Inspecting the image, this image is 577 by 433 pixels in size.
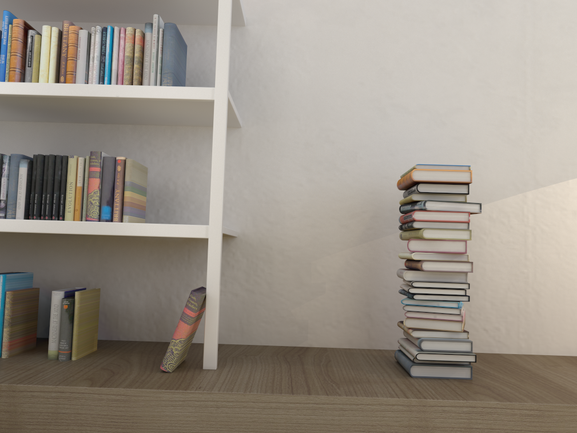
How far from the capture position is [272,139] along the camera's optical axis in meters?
2.15

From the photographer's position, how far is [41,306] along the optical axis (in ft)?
6.95

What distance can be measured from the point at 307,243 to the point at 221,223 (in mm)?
546

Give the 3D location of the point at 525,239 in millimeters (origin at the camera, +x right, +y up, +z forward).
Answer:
(986, -97, 2106)

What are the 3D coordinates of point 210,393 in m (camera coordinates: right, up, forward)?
(-0.21, -0.48, 1.39)

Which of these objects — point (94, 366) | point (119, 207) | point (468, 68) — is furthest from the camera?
point (468, 68)

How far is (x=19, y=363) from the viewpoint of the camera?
164cm

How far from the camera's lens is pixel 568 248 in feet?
6.89

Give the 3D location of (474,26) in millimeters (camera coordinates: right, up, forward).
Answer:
(798, 817, 2173)

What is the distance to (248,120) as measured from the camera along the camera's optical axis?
216cm

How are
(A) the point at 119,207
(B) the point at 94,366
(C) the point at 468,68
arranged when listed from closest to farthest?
(B) the point at 94,366
(A) the point at 119,207
(C) the point at 468,68

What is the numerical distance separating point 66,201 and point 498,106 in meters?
1.75

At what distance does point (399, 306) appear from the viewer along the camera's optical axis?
2.10 m

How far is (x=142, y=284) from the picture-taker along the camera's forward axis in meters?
2.12

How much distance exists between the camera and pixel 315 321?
6.88ft

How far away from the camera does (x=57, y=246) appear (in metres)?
2.13

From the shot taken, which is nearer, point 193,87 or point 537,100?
point 193,87

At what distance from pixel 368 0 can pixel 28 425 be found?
6.57 feet

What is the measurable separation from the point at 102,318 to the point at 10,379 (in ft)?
2.18

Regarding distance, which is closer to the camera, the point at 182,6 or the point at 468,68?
the point at 182,6

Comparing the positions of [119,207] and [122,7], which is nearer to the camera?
[119,207]

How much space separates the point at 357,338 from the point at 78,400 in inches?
43.6

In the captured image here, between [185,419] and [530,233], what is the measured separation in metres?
1.56
